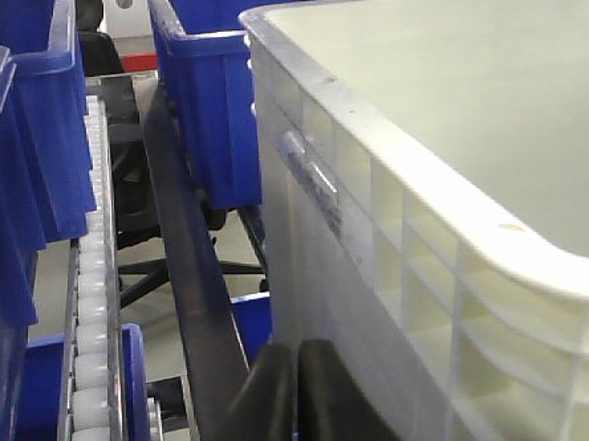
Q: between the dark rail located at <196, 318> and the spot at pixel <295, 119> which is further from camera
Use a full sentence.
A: Between the dark rail located at <196, 318> and the spot at pixel <295, 119>, the more distant from the lens is the dark rail located at <196, 318>.
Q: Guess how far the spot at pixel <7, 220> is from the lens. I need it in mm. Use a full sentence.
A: The spot at pixel <7, 220> is at a depth of 402 millimeters.
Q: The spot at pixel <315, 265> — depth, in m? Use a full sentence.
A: The z-distance from the camera to the spot at pixel <315, 265> is 0.288 meters.
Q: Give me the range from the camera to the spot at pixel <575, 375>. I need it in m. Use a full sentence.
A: The distance between the lens and the spot at pixel <575, 375> is 0.127 meters.
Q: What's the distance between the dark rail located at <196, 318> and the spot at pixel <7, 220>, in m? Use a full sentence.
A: distance from the dark rail located at <196, 318> to the spot at pixel <7, 220> is roughly 0.136 meters
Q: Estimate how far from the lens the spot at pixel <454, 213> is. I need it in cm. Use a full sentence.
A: The spot at pixel <454, 213> appears at a camera distance of 14.3 centimeters.
